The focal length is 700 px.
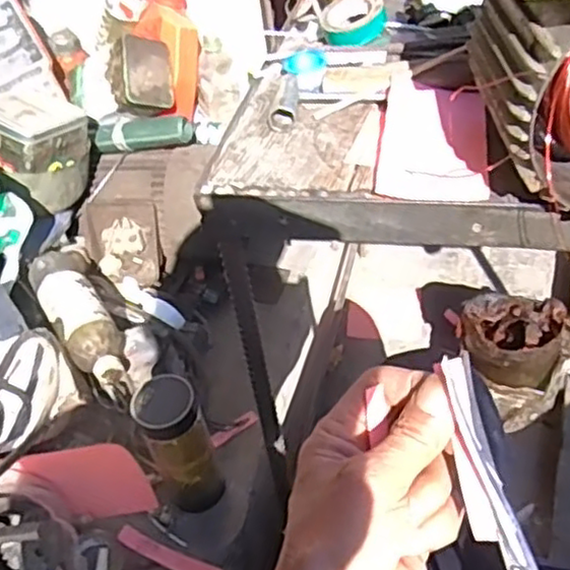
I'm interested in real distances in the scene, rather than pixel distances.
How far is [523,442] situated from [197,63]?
0.76 meters

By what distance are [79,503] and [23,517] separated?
0.07m

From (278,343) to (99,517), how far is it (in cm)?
34.2

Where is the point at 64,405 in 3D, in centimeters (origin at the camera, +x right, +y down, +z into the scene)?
(-24.4, 13.4, 78.7)

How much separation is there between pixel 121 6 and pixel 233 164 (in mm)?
605

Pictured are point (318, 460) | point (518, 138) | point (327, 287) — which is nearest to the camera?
point (318, 460)

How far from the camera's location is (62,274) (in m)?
0.89

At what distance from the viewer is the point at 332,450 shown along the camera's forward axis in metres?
0.34

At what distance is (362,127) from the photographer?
0.60 m

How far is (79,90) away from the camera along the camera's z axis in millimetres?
1082

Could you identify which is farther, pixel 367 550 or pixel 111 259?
pixel 111 259

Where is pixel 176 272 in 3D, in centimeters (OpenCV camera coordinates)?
(-16.9, -1.9, 109.7)

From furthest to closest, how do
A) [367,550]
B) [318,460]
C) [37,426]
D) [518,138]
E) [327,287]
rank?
[327,287]
[37,426]
[518,138]
[318,460]
[367,550]

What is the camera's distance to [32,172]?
36.68 inches

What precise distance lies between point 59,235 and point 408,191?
0.63 metres

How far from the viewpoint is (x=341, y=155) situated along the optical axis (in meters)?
0.57

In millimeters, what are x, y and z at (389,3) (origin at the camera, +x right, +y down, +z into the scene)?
(108, -289, 718)

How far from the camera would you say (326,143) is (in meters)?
0.59

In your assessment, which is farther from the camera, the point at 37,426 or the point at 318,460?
the point at 37,426

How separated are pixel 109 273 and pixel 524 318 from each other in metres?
0.61

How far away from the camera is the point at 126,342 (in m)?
0.87

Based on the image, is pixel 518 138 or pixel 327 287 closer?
pixel 518 138

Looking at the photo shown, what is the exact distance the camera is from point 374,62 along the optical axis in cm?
67.2
